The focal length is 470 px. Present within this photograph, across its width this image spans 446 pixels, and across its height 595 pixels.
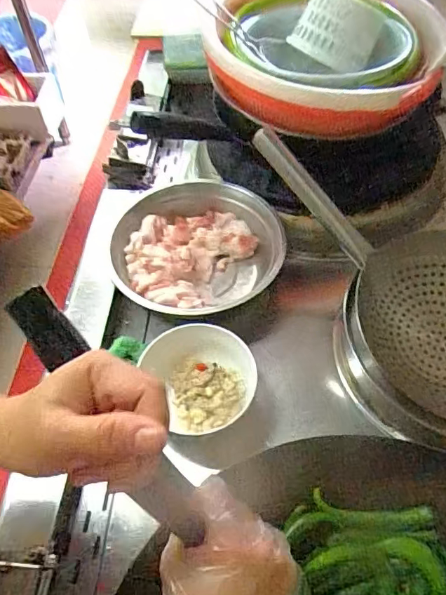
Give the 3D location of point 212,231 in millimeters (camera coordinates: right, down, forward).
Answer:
(-19, -112, 794)

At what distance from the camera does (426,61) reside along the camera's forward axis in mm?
671

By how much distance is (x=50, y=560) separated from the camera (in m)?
0.480

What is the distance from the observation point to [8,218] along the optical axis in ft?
5.338

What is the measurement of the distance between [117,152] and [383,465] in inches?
27.32

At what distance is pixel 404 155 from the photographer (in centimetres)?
73.3

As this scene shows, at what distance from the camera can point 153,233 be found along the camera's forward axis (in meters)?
0.771

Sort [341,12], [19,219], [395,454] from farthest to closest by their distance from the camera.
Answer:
[19,219] → [341,12] → [395,454]

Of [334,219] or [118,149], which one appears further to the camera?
[118,149]

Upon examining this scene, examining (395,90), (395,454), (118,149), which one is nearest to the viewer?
(395,454)

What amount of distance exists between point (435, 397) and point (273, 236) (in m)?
0.354

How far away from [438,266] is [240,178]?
1.186ft

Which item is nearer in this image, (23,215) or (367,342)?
(367,342)

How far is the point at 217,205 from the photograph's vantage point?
80.0 centimetres

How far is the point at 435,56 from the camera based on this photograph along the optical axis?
2.178 ft

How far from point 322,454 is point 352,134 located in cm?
48.0

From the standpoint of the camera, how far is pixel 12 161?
70.71 inches

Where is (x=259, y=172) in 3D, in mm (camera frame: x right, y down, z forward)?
(63, -217, 807)

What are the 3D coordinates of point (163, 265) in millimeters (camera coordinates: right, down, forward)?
(-92, -50, 726)

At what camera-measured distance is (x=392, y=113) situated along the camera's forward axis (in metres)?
0.656

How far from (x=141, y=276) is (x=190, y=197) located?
175 mm

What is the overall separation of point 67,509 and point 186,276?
0.358 meters

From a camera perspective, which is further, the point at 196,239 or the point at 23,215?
the point at 23,215
